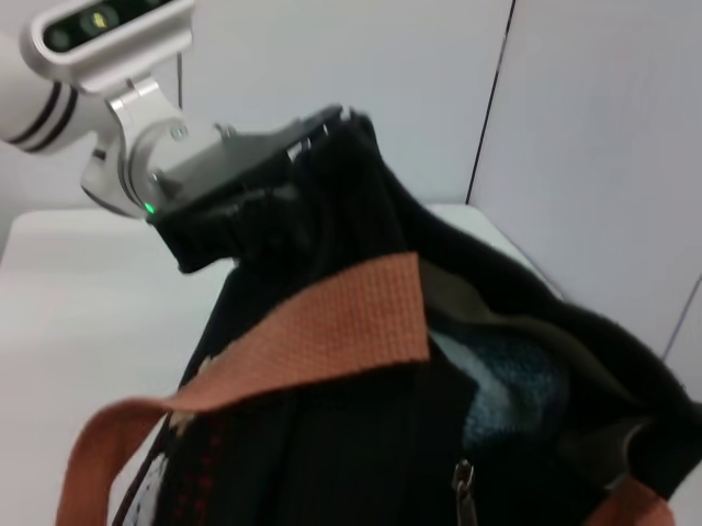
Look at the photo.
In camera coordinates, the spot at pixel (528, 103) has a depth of 81.0 centimetres.
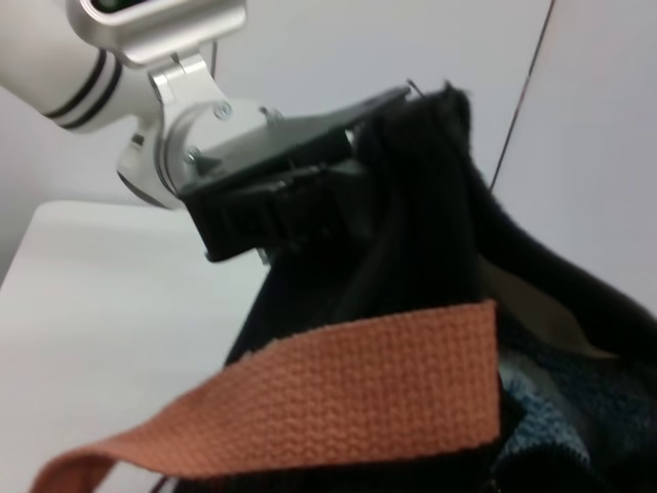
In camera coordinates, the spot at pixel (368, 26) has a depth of 73.0 centimetres.
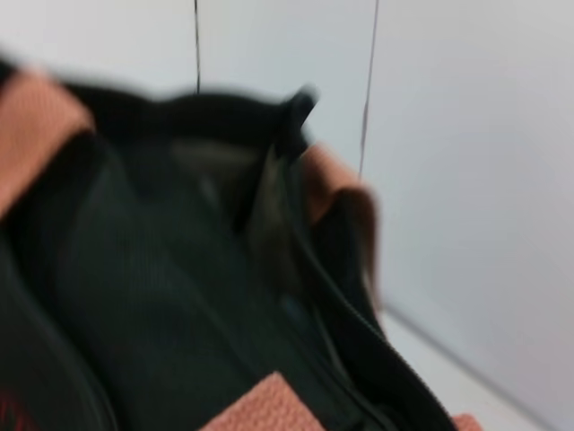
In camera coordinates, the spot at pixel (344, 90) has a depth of 60.3 centimetres.
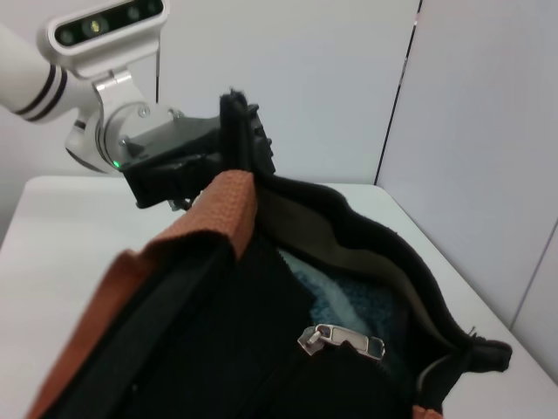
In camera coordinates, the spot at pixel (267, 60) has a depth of 82.0 centimetres.
